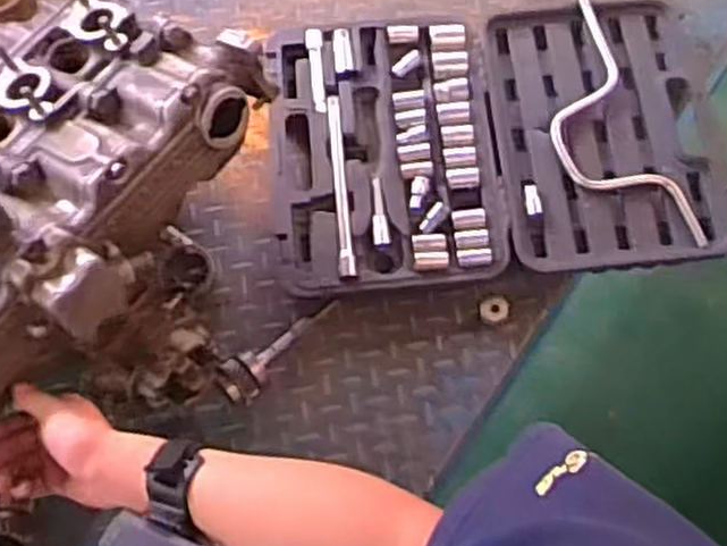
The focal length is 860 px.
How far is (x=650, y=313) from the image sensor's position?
6.100 feet

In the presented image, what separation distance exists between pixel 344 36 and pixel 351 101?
0.322 ft

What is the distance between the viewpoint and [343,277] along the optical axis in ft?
3.42

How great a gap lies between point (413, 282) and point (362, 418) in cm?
17.2

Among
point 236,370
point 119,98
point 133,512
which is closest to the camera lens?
point 133,512

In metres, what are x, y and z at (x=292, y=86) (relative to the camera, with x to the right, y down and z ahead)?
(-0.094, -0.248, 1.144)

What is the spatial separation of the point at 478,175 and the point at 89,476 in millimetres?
602

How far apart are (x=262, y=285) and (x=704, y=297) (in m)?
1.18

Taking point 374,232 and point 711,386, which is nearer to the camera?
point 374,232

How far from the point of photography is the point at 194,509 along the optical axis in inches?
25.02

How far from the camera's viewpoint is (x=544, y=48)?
115.7cm

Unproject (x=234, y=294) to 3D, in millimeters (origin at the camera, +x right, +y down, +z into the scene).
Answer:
(-159, 26, 1074)

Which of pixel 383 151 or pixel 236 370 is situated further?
pixel 383 151

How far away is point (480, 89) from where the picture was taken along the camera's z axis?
1.12 metres

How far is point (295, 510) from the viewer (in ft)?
1.98

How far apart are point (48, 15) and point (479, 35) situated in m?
0.57

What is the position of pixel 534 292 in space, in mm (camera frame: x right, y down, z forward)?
(206, 23, 1033)

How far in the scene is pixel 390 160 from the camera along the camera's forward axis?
109.2 centimetres

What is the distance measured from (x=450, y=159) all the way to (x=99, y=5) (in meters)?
0.46

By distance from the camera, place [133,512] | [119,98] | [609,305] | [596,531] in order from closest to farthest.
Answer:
[596,531] → [133,512] → [119,98] → [609,305]

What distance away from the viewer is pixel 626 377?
5.923 ft

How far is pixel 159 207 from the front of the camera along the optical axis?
2.538ft

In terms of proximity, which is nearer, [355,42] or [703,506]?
[355,42]
